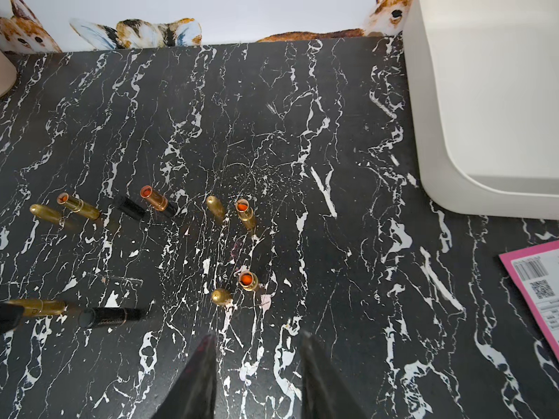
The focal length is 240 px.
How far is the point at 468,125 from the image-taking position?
36.7 cm

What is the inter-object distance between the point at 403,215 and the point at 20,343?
21.15 inches

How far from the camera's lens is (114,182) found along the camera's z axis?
369mm

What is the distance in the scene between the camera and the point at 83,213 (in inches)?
12.85

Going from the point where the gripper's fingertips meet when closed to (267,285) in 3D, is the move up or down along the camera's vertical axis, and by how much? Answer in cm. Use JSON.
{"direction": "down", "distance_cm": 4.0}

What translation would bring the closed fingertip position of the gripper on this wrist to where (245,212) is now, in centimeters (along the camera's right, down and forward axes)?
(-3.4, -4.8, 18.7)

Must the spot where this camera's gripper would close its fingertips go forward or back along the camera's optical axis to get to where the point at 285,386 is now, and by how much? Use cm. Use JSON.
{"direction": "forward", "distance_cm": 16.7}

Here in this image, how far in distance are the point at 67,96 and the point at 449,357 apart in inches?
29.08

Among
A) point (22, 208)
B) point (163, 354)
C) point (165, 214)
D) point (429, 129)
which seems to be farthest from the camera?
point (22, 208)

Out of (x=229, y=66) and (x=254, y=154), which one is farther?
(x=229, y=66)

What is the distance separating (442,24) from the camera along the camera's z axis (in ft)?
1.420

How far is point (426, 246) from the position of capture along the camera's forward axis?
0.311 m

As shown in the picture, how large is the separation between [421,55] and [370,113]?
0.285 feet

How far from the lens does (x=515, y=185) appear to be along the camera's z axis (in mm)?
333

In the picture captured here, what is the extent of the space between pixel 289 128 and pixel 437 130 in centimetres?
19.7

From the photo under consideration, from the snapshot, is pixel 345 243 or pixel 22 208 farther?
pixel 22 208

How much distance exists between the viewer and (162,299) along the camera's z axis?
0.983ft

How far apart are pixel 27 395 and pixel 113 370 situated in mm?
114

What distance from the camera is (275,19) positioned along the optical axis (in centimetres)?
45.6

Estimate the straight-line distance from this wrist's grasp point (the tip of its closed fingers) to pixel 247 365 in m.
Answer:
0.213

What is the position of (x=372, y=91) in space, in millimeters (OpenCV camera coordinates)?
(149, -180, 402)

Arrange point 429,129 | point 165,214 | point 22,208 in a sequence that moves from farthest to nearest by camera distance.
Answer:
1. point 22,208
2. point 165,214
3. point 429,129

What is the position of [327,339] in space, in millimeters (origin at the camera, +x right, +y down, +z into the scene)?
(54, 141, 277)

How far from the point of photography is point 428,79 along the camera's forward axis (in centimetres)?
31.4

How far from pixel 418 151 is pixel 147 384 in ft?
1.452

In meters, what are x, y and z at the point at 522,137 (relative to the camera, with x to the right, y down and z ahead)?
(0.331, -0.092, 0.356)

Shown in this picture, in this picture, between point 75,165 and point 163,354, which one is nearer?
point 163,354
